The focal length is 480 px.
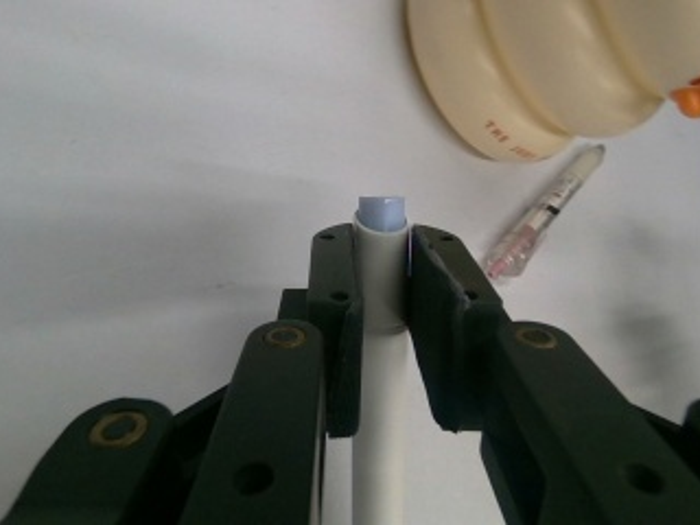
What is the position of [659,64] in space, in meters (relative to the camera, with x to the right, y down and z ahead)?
(0.090, -0.058, 0.137)

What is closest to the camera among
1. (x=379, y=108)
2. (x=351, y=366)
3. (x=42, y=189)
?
(x=351, y=366)

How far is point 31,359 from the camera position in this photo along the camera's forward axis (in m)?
0.091

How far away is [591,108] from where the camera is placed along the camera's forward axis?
154 millimetres

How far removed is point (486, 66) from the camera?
162 millimetres

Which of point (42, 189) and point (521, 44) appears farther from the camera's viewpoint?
point (521, 44)

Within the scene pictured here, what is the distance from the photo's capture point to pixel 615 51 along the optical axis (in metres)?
0.142

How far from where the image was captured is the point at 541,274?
0.730 ft

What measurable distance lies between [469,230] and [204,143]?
11.1cm

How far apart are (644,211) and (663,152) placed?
81 mm

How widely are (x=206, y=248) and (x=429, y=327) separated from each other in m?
0.062

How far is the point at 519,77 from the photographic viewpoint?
0.159 metres

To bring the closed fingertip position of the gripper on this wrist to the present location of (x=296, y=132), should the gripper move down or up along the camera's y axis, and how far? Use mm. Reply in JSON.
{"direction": "up", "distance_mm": 45}

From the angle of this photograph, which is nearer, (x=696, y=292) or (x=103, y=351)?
(x=103, y=351)

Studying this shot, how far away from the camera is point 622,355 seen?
267mm

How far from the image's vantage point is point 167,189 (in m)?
0.114

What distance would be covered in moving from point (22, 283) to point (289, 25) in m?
0.105

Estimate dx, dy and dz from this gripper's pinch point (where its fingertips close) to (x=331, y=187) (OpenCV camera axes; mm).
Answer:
(-16, -30, 35)

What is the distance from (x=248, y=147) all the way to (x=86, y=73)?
0.041 meters

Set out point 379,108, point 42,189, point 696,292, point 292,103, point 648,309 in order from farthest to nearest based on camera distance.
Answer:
point 696,292
point 648,309
point 379,108
point 292,103
point 42,189

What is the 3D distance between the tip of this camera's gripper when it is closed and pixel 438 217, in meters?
0.075

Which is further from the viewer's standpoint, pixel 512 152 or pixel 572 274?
pixel 572 274

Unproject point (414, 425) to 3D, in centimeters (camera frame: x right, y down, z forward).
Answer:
(2.1, 5.4, 15.6)

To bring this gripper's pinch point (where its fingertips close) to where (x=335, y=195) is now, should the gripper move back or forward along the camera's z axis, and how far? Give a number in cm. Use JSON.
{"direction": "forward", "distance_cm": 3.6}

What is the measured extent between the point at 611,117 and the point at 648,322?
0.194 m

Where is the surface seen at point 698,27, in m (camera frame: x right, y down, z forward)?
(0.093, -0.062, 0.125)

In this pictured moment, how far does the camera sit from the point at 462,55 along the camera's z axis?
0.538 feet
